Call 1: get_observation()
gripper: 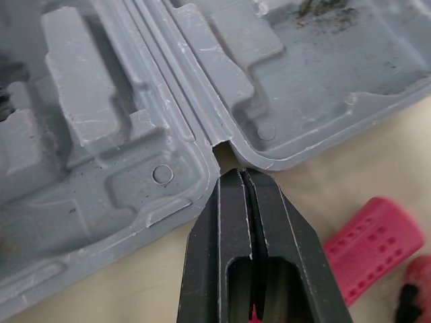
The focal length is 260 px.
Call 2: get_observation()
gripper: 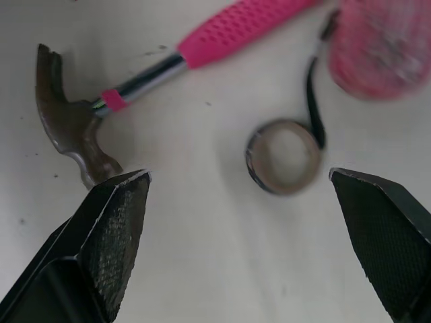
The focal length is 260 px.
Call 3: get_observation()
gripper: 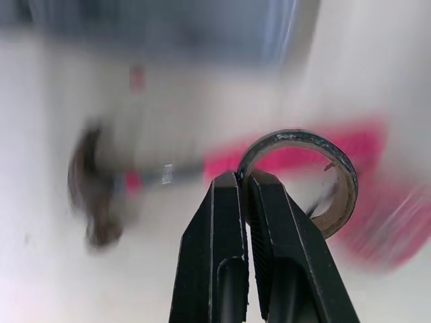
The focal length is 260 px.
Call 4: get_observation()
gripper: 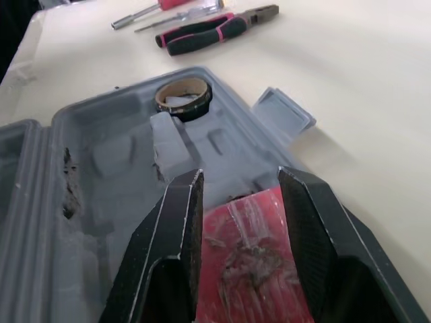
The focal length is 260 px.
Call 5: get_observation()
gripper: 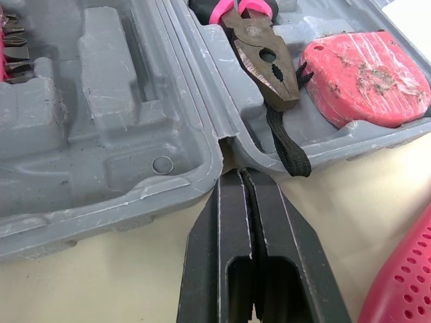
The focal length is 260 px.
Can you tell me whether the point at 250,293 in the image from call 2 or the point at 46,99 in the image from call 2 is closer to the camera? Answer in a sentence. Comparing the point at 250,293 in the image from call 2 with the point at 46,99 in the image from call 2, the nearer to the camera is the point at 46,99 in the image from call 2.
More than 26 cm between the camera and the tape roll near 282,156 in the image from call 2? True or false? False.
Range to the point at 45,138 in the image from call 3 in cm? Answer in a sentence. From the lens, the point at 45,138 in the image from call 3 is about 14.7 cm away.
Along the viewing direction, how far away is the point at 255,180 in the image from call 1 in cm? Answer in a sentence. In camera coordinates, the point at 255,180 in the image from call 1 has a depth of 8.2 cm.
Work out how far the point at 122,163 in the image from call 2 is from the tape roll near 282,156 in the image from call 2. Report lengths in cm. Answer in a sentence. The Euclidean distance from the point at 122,163 in the image from call 2 to the tape roll near 282,156 in the image from call 2 measures 8.7 cm.
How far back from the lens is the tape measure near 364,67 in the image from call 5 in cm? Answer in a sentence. The z-distance from the camera to the tape measure near 364,67 in the image from call 5 is 12.3 cm.
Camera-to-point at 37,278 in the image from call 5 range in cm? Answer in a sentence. The point at 37,278 in the image from call 5 lies at roughly 9.1 cm from the camera.
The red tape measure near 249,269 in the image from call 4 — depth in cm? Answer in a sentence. The red tape measure near 249,269 in the image from call 4 is at a depth of 9.3 cm.
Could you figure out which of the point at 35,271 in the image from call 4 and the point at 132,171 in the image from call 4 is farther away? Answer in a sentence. Of the pair the point at 35,271 in the image from call 4 and the point at 132,171 in the image from call 4, the one farther out is the point at 132,171 in the image from call 4.
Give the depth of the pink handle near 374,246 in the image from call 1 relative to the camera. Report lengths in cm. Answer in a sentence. The scene depth at the pink handle near 374,246 in the image from call 1 is 9.8 cm.
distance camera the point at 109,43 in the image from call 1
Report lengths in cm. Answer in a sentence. The estimated depth of the point at 109,43 in the image from call 1 from the camera is 11.6 cm.
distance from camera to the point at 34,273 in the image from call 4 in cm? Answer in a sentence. Relative to the camera, the point at 34,273 in the image from call 4 sits at a depth of 10.7 cm.
